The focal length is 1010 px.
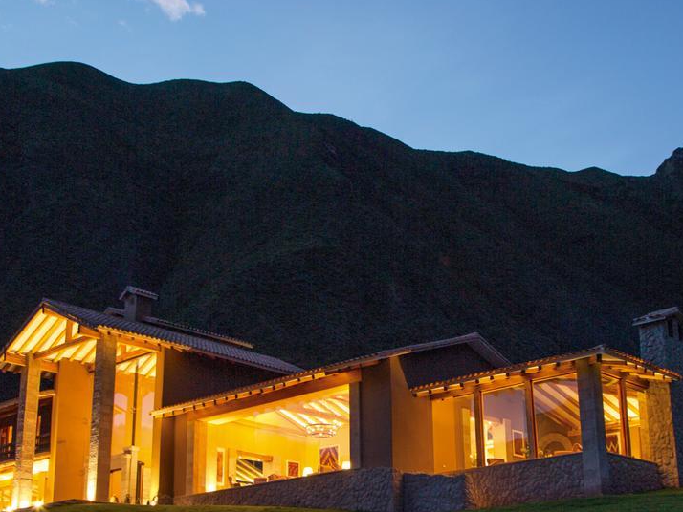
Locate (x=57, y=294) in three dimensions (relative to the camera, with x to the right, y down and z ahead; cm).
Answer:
(-2098, 287, 7434)

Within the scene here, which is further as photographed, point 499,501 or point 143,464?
point 143,464

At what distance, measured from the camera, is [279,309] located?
71236 millimetres

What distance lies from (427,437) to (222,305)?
44959 millimetres

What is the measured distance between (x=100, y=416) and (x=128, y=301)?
696cm

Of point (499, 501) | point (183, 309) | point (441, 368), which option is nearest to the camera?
point (499, 501)

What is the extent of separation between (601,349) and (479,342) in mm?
7728

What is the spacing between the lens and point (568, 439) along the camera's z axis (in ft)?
78.9

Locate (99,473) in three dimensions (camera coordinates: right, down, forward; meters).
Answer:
(-6.76, 6.09, 28.30)

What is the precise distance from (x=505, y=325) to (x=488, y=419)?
172 ft

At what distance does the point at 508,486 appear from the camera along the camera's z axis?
77.6 feet

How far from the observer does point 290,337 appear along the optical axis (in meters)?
69.2

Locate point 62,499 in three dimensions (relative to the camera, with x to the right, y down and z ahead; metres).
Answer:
(-8.88, 7.75, 32.21)

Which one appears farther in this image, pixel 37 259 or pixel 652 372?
pixel 37 259

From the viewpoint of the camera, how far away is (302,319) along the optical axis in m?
71.5

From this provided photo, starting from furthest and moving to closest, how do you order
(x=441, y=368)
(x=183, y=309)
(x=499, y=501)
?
(x=183, y=309) > (x=441, y=368) > (x=499, y=501)

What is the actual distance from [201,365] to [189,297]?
44.0 m

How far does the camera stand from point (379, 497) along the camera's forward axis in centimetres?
2523

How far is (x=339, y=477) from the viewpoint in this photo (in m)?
26.1

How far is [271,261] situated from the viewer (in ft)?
251

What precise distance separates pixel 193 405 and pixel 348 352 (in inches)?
1532

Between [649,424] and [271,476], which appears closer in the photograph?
[649,424]

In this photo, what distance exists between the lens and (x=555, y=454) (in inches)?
941
